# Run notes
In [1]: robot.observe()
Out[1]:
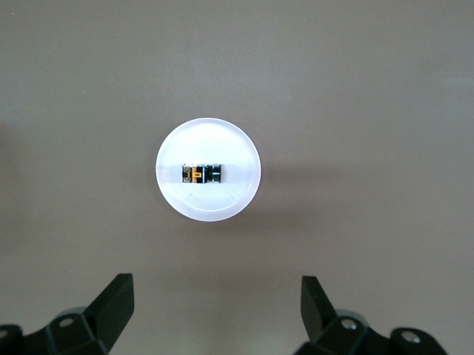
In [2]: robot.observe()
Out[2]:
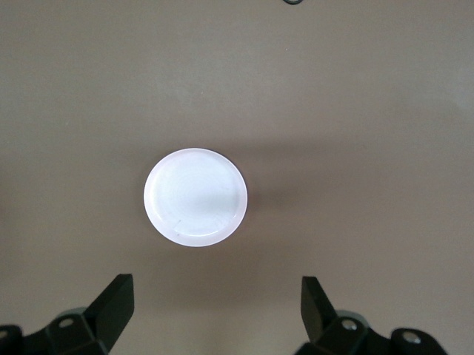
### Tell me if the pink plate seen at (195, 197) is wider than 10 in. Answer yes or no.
no

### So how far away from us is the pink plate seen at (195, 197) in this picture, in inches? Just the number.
20.9

